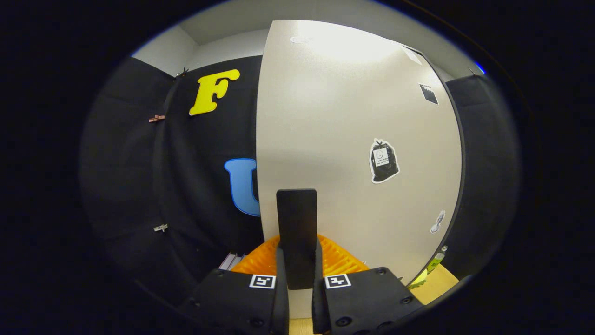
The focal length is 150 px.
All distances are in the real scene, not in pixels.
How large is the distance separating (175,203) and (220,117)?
19.83 inches

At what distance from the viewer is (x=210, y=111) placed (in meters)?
0.54

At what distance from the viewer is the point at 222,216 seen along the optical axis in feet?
1.94

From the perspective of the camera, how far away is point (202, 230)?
0.57m

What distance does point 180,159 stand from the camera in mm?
529

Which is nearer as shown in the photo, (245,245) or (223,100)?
(223,100)

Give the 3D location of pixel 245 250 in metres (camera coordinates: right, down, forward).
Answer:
(-0.269, 0.426, 0.613)

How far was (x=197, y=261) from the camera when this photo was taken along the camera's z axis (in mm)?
558

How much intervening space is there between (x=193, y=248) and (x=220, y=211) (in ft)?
1.12

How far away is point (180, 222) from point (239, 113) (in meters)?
0.65

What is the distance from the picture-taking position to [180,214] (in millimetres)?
534

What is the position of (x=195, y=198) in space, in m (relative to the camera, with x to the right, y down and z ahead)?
(-0.480, 0.128, 0.558)

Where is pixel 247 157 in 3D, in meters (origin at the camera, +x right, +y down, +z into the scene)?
(-0.215, -0.075, 0.577)

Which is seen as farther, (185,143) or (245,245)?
(245,245)

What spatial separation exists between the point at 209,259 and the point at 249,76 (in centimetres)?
108.7

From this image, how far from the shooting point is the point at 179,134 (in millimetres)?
523

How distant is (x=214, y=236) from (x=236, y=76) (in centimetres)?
88.5

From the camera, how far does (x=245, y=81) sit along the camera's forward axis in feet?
1.78

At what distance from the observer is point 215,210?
58.4cm

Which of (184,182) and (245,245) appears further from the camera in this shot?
(245,245)

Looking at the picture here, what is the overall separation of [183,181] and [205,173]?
124 mm
